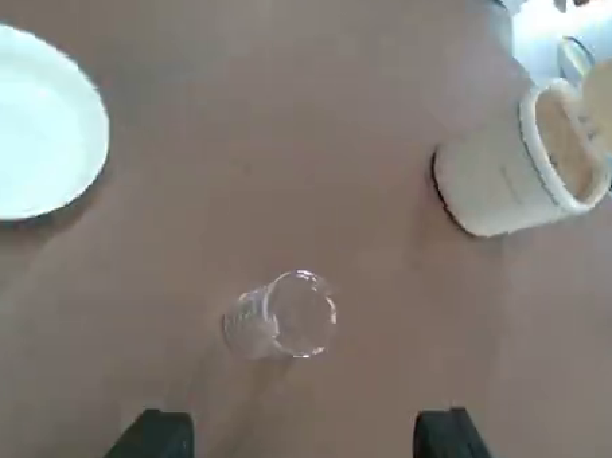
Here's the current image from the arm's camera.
What's the camera depth reading for the point at x=424, y=328 in mm? Leave out the unit.
Answer:
510
How far away does the point at x=81, y=75 sit from the point where this was shot in mm? Leave out the unit.
Answer:
340
Given the point at x=222, y=254 and the point at x=15, y=403, return the one closer to the camera.
Answer:
point at x=15, y=403
